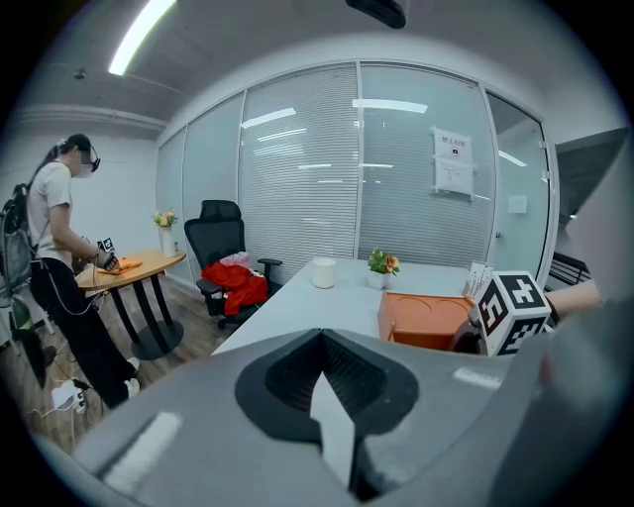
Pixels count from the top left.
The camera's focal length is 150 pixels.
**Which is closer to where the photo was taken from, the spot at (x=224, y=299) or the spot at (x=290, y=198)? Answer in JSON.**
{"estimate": "spot at (x=224, y=299)"}

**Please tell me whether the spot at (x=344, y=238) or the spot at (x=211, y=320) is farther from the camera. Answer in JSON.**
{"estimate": "spot at (x=211, y=320)"}

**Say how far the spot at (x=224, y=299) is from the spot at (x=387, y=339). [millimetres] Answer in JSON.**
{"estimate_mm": 963}

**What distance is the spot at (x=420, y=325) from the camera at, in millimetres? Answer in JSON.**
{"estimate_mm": 238}

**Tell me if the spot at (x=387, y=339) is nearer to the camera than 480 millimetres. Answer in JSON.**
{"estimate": true}

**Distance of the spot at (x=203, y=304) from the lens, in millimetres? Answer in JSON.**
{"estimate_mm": 1506}

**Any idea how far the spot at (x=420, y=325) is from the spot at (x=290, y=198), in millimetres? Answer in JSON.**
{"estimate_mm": 1123}

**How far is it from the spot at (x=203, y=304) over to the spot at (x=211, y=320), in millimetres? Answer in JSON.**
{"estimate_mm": 384}

